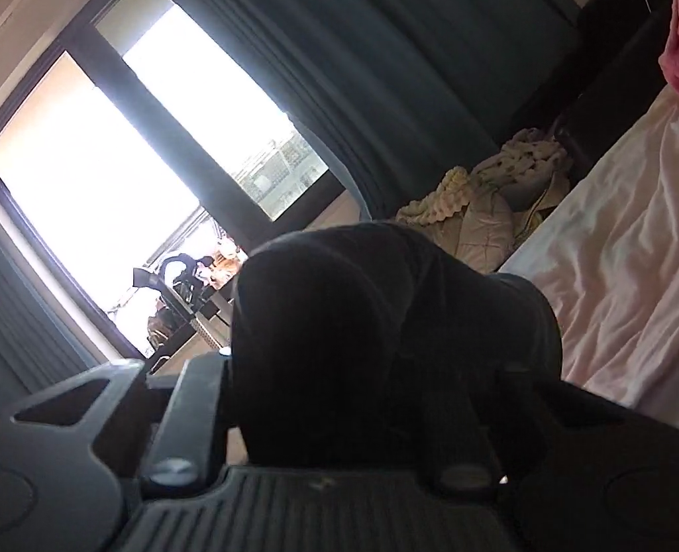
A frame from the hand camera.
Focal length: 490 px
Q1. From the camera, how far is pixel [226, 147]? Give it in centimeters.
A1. 190.9 centimeters

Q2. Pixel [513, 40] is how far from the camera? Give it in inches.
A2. 64.1 inches

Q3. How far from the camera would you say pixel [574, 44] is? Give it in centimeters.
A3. 162.9 centimeters

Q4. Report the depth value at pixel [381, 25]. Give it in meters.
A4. 1.577 meters

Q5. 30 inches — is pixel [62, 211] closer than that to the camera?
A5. no

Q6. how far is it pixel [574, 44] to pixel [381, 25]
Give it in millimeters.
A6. 789 millimeters

